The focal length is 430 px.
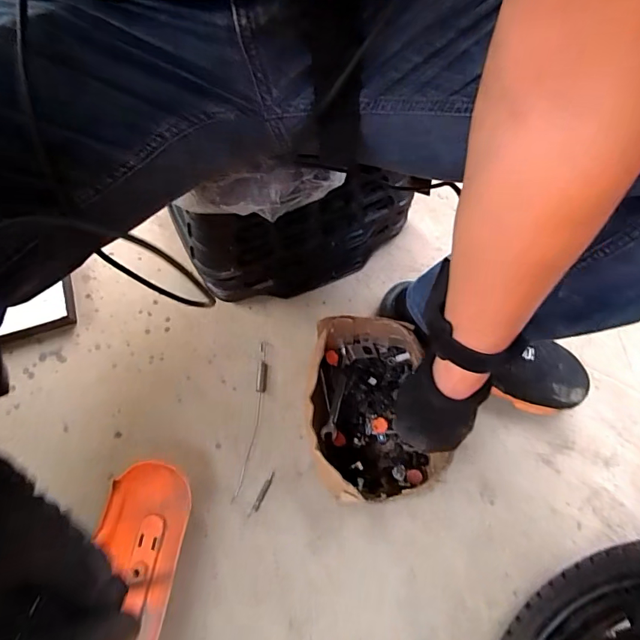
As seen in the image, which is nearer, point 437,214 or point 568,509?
point 568,509

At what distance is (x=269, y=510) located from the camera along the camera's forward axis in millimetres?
531

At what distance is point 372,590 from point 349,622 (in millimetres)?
43

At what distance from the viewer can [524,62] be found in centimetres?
18.6

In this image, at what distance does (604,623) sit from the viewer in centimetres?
42.3

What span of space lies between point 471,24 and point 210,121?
188mm

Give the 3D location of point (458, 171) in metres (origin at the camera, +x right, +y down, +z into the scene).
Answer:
(0.109, -0.117, 0.337)

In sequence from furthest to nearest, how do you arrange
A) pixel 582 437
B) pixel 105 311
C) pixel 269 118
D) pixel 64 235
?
pixel 105 311 → pixel 582 437 → pixel 269 118 → pixel 64 235

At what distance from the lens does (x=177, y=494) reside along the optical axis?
0.535 meters

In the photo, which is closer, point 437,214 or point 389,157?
point 389,157

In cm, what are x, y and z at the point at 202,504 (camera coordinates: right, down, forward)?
(-14.8, 23.2, 53.7)

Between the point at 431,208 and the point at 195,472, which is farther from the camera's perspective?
the point at 431,208

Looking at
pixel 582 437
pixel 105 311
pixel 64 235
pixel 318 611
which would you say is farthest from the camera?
pixel 105 311

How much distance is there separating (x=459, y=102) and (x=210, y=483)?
494 millimetres

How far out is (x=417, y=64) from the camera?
0.280m

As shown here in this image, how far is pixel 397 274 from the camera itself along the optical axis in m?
0.637

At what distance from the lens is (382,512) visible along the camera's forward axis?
1.734 ft

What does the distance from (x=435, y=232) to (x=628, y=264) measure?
365 millimetres

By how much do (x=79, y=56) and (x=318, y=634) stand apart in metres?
0.594

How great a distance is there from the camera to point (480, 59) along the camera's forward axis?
0.258 m

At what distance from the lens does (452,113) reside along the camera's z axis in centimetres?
28.8

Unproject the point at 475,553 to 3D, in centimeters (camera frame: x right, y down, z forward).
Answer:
(18.7, 28.0, 51.5)

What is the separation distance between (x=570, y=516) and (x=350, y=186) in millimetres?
485
